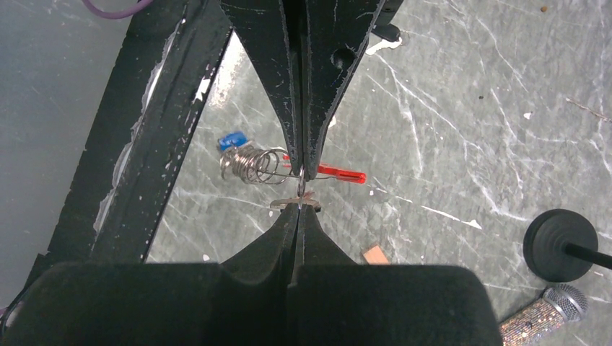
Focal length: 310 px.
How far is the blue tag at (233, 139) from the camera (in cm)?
39.9
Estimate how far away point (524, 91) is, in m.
0.454
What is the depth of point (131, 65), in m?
0.398
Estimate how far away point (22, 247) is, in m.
0.399
